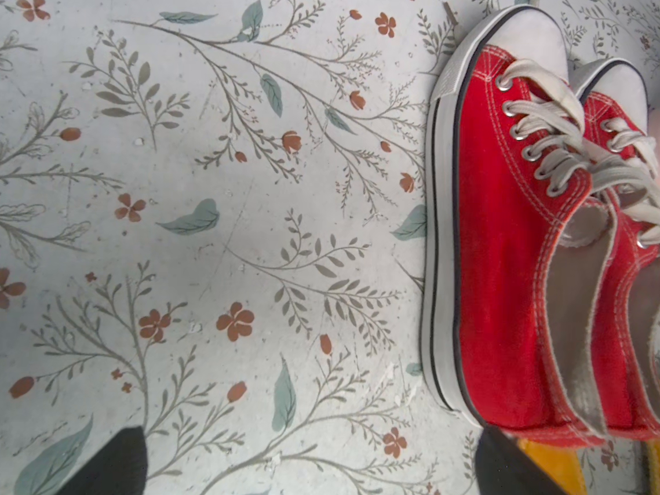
Euclidean distance the spot at pixel (145, 469) to the spot at pixel (65, 472) (m): 0.080
the shoes seen at (496, 250) camera depth (m): 0.203
less depth (the spot at pixel (65, 472) vs the spot at pixel (530, 139)): spot at pixel (65, 472)
measured distance the spot at pixel (566, 142) to the shoes seen at (496, 250) (m): 0.074
the spot at pixel (274, 101) distance to camera (m): 0.208
